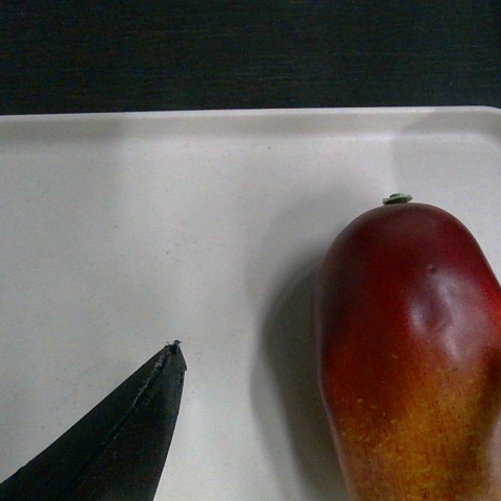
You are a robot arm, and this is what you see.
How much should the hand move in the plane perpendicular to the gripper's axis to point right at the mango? Right 2.0 cm, down 0.3 cm.
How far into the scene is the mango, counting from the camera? Approximately 10.1 cm.
